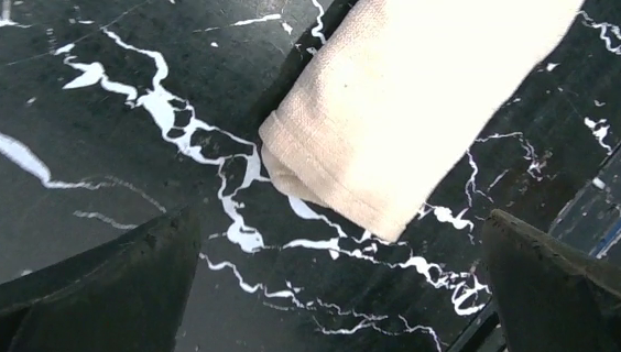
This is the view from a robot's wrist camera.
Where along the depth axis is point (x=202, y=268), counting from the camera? Maybe 0.220 m.
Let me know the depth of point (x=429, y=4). The camera is 0.169 m from point (x=429, y=4).
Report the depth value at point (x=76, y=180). 0.182 m or so.
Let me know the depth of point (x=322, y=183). About 0.187 m from the camera.
